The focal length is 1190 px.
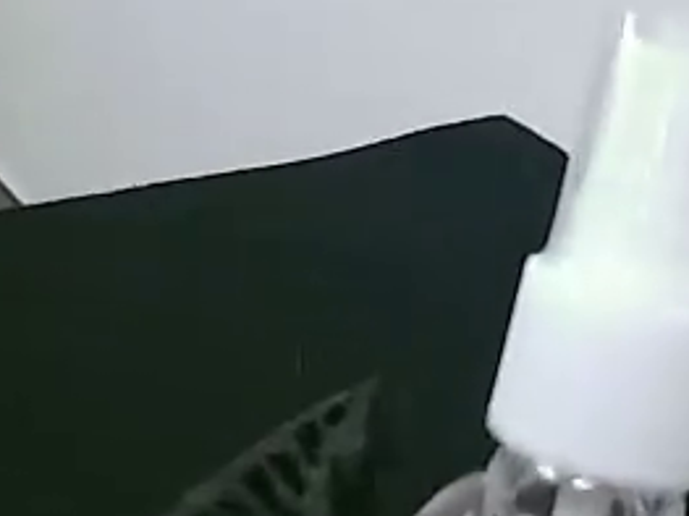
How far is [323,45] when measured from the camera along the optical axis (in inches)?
24.31

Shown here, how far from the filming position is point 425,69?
1.811 feet

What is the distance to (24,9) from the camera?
2.956 ft

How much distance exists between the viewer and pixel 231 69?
0.699 meters

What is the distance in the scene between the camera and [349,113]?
612 millimetres
